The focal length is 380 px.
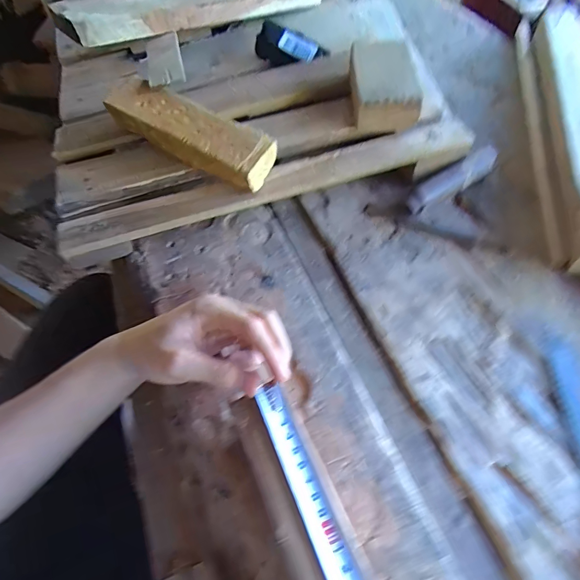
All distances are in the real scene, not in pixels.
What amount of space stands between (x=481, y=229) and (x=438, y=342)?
0.149 meters

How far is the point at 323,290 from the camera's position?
1.330 ft

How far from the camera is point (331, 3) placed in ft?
2.101

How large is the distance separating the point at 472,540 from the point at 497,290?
222 mm

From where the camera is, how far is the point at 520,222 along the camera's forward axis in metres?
0.423

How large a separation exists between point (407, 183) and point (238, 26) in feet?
1.307

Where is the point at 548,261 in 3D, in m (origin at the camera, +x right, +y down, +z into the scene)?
(0.265, -0.030, 0.394)

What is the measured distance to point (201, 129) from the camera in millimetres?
419

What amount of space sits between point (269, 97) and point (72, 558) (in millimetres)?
561

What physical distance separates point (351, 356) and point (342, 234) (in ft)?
0.483

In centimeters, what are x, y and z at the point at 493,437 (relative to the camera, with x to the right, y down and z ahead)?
(16.6, 12.0, 31.2)

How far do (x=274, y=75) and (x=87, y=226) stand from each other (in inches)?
12.49

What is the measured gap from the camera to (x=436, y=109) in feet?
1.522

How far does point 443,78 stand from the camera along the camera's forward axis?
22.69 inches

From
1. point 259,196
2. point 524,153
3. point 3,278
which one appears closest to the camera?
point 259,196

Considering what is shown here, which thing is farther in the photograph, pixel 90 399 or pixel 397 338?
pixel 397 338

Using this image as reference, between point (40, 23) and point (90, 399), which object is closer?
point (90, 399)

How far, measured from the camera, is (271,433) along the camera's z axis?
0.262m

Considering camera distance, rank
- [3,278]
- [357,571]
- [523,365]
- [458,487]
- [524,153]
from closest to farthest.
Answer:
[357,571] → [458,487] → [523,365] → [524,153] → [3,278]

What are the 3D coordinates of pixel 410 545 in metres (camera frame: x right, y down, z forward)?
(0.087, 0.184, 0.276)

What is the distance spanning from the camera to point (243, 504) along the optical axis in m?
0.294

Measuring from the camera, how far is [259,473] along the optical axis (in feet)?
0.826
